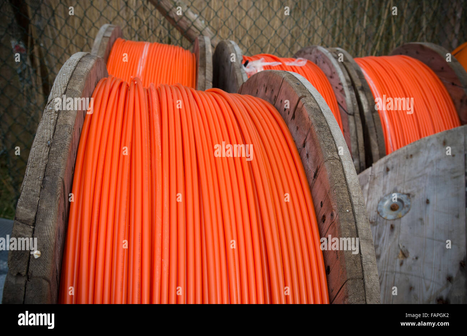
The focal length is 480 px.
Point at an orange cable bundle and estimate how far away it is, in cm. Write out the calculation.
Pixel: (188, 203)
Endpoints: (76, 167), (319, 242)
Size in pixels = sqrt((319 - 76)**2 + (242 - 167)**2) = 254 px
Physical size ~ 64.8 cm
Distance from the camera = focal length * physical size / size in pixels = 480 * 64.8 / 254 = 122.5 cm
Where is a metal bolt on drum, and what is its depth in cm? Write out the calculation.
Pixel: (393, 206)
Endpoints: (378, 211), (409, 200)
Size in pixels = sqrt((409 - 378)**2 + (211 - 200)**2) = 33 px
Physical size ~ 13.0 cm
Distance from the camera = focal length * physical size / size in pixels = 480 * 13.0 / 33 = 189.1 cm
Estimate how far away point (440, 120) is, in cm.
222.5
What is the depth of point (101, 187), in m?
1.214
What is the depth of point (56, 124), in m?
1.144
